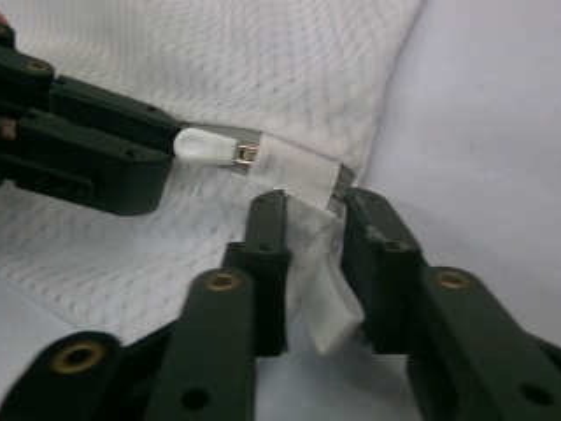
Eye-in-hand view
Estimate the camera's range to the spot at (60, 244). Use meters. Roughly is fine.
0.14 m.
Compute the depth of the spot at (253, 81) in camera coordinates. Use meters. Roughly is fine.
0.14 m.
Is it the case that the spot at (30, 267) lies farther from the camera than the spot at (167, 285)? True or false?
True.
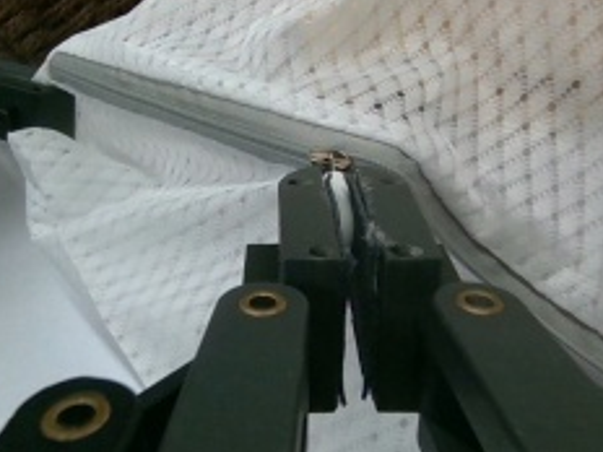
Estimate the camera's range to the spot at (391, 29). Use meters. Roughly is fine.
0.15 m.
Compute the depth of the spot at (570, 250) in camera coordinates. Use meters. Roughly is fine.
0.13 m.
Is it the case that the spot at (237, 162) lies farther from the camera than the spot at (476, 310)? True or false?
True.
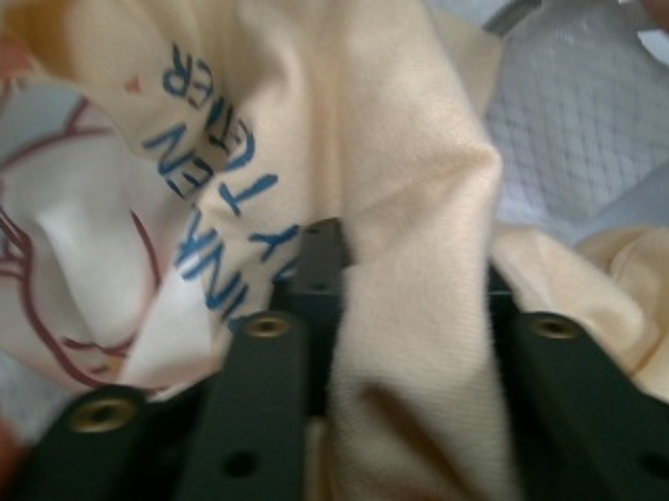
Estimate the camera's range to the spot at (277, 207). Use meters. Roughly is fine.
0.11 m.
Compute the depth of the spot at (151, 142) in camera coordinates. Use meters. Roughly is fine.
0.14 m.
Is it the case that the spot at (653, 203) lies farther from the camera than the spot at (406, 205)? True or false?
True.
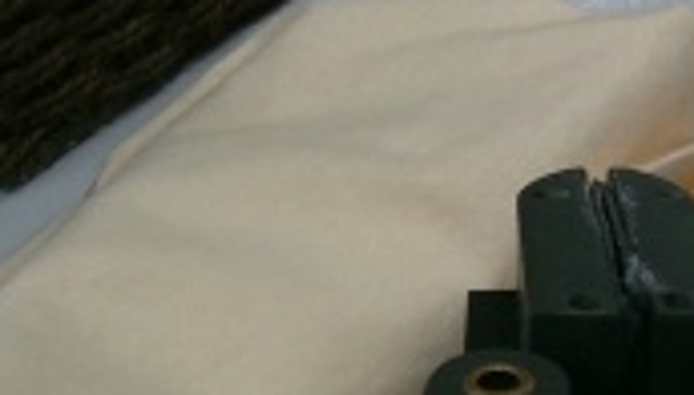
Estimate the camera's range to the spot at (106, 78). Use meters. Roughly is fine.
0.31 m.
Compute the depth of the spot at (409, 175) in camera coordinates. Use meters. Roughly is fine.
0.15 m.
Is it the case that the spot at (98, 122) lies farther from the camera than the spot at (494, 215)? True or false?
True.
